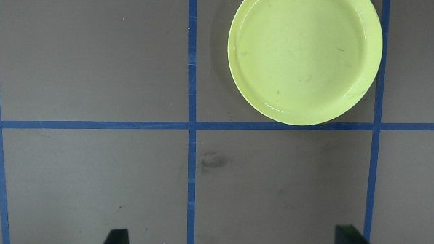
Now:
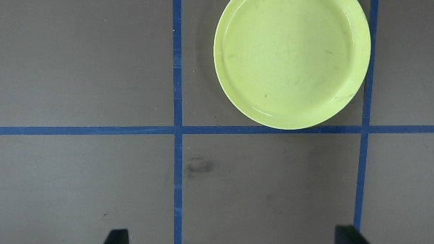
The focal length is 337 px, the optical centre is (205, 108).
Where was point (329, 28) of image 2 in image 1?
[341, 26]
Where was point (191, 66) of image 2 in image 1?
[206, 63]
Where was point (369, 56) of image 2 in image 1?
[381, 54]
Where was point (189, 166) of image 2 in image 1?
[203, 161]
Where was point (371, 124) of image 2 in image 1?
[382, 121]
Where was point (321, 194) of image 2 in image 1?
[332, 190]
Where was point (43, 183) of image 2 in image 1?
[61, 175]
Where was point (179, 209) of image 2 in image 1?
[192, 203]
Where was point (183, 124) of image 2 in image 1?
[197, 119]
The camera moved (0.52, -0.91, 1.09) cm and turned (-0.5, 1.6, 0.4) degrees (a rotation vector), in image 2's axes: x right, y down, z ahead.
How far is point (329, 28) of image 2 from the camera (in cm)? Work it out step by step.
In image 1: (341, 26)
Lens distortion: small
With the camera's turn undone = (341, 26) rotated by (0.5, -1.6, -0.4) degrees = (330, 23)
Shift in y = 23 - 28 = -5 px, too small to triangulate
Depth by eye ≈ 40.4 cm
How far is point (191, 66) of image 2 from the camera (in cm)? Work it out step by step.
In image 1: (206, 63)
Lens distortion: small
With the camera's turn undone = (206, 63) rotated by (0.5, -1.6, -0.4) degrees = (196, 60)
Shift in y = 60 - 66 = -6 px, too small to triangulate
Depth by eye ≈ 40.6 cm
